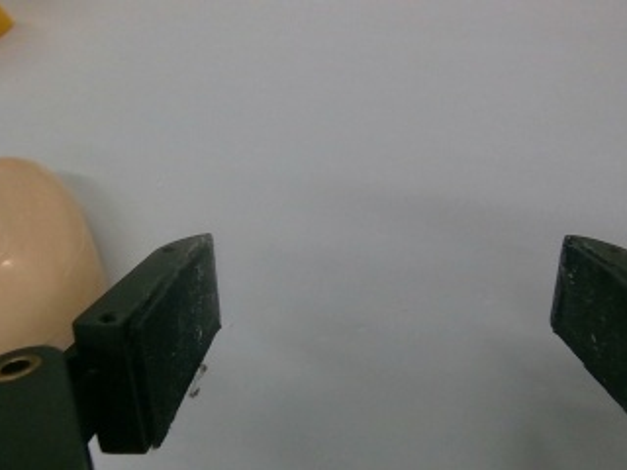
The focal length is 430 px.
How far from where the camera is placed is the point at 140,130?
0.642ft

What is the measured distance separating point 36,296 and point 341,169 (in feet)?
0.333

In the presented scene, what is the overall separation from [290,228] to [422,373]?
6.4 centimetres

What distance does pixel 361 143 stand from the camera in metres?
0.164

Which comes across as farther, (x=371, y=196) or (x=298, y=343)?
(x=371, y=196)

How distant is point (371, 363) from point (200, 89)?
15.5 centimetres

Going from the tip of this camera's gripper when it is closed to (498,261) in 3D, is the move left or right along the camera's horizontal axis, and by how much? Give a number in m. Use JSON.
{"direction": "right", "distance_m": 0.037}

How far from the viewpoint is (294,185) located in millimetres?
158

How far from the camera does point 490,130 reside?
15.7 cm

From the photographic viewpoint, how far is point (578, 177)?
13.6cm

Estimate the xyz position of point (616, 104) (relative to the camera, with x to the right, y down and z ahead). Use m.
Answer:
(0.116, -0.050, 0.152)

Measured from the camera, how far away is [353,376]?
0.113 m

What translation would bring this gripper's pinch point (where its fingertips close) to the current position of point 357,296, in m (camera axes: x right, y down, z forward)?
(-0.006, 0.012, 0.016)

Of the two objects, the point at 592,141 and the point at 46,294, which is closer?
the point at 46,294

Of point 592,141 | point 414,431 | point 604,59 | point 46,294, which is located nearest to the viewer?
point 414,431

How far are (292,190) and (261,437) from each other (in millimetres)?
83

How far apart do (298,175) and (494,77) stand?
94 mm

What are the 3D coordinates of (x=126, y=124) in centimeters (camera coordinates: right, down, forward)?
(-8.4, -5.0, 20.0)

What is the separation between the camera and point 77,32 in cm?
26.8

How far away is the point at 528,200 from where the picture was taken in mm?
135

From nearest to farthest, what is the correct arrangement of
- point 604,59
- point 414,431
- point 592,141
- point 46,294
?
point 414,431 < point 46,294 < point 592,141 < point 604,59

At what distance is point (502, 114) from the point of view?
160 millimetres

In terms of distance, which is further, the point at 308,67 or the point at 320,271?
the point at 308,67

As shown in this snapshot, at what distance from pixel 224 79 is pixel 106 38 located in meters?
0.099

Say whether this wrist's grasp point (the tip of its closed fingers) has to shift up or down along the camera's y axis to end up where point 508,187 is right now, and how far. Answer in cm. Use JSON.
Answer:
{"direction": "up", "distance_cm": 2.3}

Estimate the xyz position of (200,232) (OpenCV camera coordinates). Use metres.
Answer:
(-0.039, -0.001, 0.154)

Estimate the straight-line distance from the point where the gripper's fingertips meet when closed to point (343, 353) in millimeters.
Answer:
29
